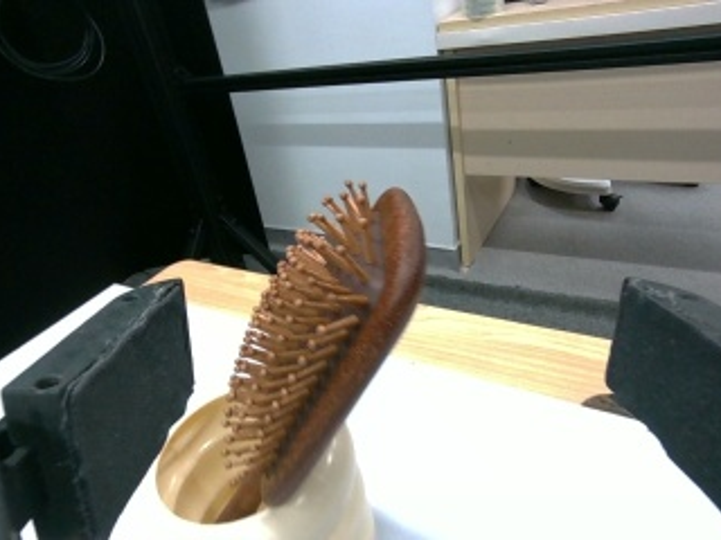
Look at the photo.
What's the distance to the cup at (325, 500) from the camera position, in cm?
roughly 20.7 centimetres
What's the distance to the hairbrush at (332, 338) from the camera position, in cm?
roughly 15.1 centimetres
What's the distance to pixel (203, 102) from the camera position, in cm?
roughly 134.5 centimetres
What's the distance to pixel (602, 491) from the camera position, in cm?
roughly 28.0 centimetres
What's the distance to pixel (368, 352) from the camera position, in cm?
roughly 14.6 centimetres
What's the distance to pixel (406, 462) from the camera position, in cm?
roughly 31.8 centimetres
